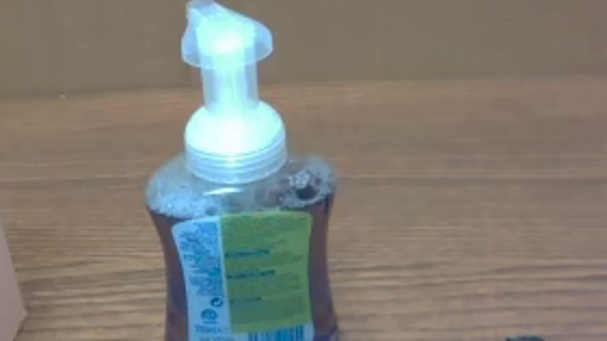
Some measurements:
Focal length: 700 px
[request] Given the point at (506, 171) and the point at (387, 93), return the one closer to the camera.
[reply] The nearer one is the point at (506, 171).
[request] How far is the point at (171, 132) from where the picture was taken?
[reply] Looks like 55.4 centimetres.
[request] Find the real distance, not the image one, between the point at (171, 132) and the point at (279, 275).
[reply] Looks like 26.9 centimetres.
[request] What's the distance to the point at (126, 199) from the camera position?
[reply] Around 47.2 centimetres.
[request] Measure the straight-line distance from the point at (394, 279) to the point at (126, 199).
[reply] I get 18.6 centimetres.
